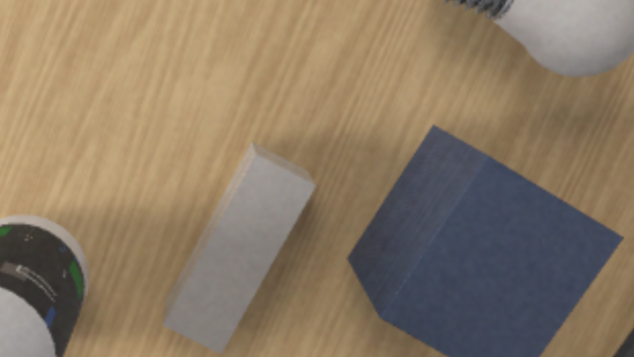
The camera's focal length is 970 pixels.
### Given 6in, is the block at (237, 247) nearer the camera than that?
No.

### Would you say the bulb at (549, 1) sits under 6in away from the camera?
No.

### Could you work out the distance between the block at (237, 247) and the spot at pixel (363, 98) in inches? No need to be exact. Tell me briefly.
About 3in.

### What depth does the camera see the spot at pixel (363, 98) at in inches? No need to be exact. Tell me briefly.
Roughly 15in from the viewpoint.

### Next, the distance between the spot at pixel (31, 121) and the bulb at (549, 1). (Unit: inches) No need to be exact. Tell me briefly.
They're about 8in apart.

